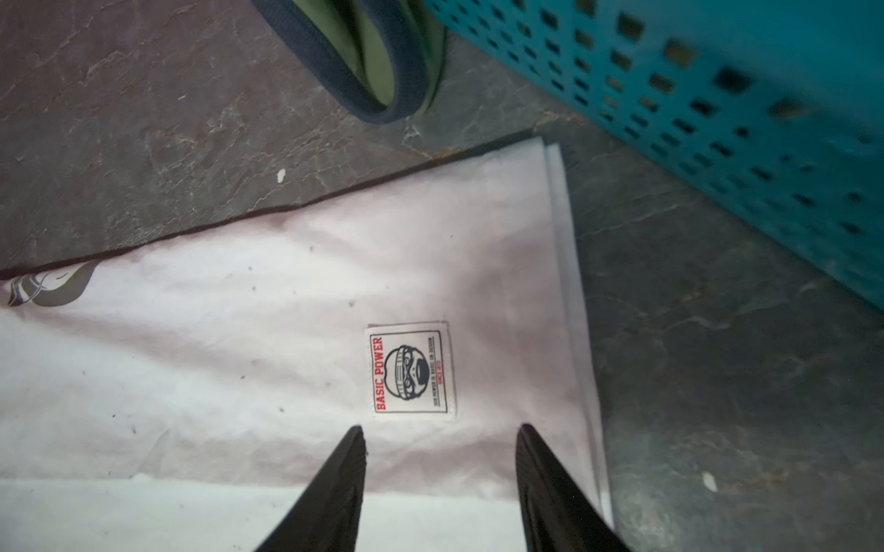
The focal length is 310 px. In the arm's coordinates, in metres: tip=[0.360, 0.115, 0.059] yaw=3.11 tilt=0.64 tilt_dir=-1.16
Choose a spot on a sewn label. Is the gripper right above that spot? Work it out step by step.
Sewn label: at (410, 349)
Where the gripper would land: (463, 402)
Error right in the picture ≈ -0.024 m
Error up in the picture ≈ 0.020 m
Picture right, in the arm's axes = (cos(yaw), sin(yaw)) = (cos(3.11), sin(3.11)) = (-1.000, 0.032)
Picture up, in the arm's axes = (-sin(yaw), cos(yaw)) = (-0.032, -1.000)
Move = error right × picture right + error up × picture up = -0.024 × (-1.000, 0.032) + 0.020 × (-0.032, -1.000) = (0.023, -0.021) m
New position = tip + move = (0.360, 0.115) + (0.023, -0.021) = (0.383, 0.094) m
Length of the move = √(0.023² + (-0.021)²) = 0.031 m
Lined up (within 0.02 m)? 0.031 ≥ 0.02, so no
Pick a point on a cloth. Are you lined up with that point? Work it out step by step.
Cloth: at (185, 370)
Where the gripper would land: (463, 402)
Error right in the picture ≈ -0.157 m
Error up in the picture ≈ 0.006 m
Picture right, in the arm's axes = (cos(yaw), sin(yaw)) = (cos(3.11), sin(3.11)) = (-1.000, 0.032)
Picture up, in the arm's axes = (-sin(yaw), cos(yaw)) = (-0.032, -1.000)
Move = error right × picture right + error up × picture up = -0.157 × (-1.000, 0.032) + 0.006 × (-0.032, -1.000) = (0.157, -0.011) m
New position = tip + move = (0.360, 0.115) + (0.157, -0.011) = (0.517, 0.104) m
Length of the move = √(0.157² + (-0.011)²) = 0.157 m
Lined up (within 0.02 m)? 0.157 ≥ 0.02, so no
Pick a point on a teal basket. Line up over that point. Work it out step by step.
Teal basket: at (741, 90)
Where the gripper would land: (463, 402)
Error right in the picture ≈ 0.069 m
Error up in the picture ≈ 0.076 m
Picture right, in the arm's axes = (cos(yaw), sin(yaw)) = (cos(3.11), sin(3.11)) = (-1.000, 0.032)
Picture up, in the arm's axes = (-sin(yaw), cos(yaw)) = (-0.032, -1.000)
Move = error right × picture right + error up × picture up = 0.069 × (-1.000, 0.032) + 0.076 × (-0.032, -1.000) = (-0.071, -0.074) m
New position = tip + move = (0.360, 0.115) + (-0.071, -0.074) = (0.289, 0.041) m
Length of the move = √((-0.071)² + (-0.074)²) = 0.103 m
Already lined up (within 0.02 m)? 0.103 ≥ 0.02, so no
